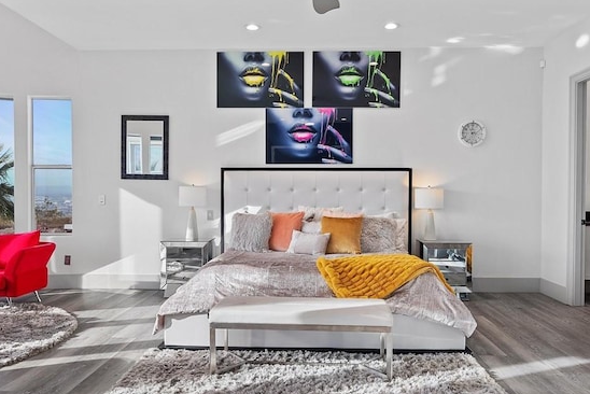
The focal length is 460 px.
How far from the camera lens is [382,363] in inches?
118

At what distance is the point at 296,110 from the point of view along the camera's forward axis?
5407 millimetres

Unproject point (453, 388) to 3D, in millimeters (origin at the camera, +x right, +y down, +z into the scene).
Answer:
(909, 1094, 2581)

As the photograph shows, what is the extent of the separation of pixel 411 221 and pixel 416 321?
7.38 feet

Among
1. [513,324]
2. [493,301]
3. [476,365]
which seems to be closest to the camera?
[476,365]

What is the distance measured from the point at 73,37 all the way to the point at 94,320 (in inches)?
121

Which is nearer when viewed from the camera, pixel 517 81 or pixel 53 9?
pixel 53 9

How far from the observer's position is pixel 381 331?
2.66m

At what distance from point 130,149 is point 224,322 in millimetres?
3413

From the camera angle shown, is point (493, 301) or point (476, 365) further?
point (493, 301)

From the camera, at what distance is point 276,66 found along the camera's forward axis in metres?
5.43

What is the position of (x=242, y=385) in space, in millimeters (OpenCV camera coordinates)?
(-299, 1085, 2597)

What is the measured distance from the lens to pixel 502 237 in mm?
5333

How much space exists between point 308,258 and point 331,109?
2.23 metres

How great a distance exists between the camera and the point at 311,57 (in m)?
5.39

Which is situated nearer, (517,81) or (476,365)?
(476,365)

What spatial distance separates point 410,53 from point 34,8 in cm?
390

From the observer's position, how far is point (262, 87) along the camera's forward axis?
5424mm

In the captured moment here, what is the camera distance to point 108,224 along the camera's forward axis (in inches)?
216

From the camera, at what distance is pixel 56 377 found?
276 cm

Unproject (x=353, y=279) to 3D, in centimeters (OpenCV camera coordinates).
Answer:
(42, 60, 329)

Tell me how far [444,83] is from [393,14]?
1.37 metres

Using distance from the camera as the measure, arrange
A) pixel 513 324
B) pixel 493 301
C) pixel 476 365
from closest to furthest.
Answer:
1. pixel 476 365
2. pixel 513 324
3. pixel 493 301
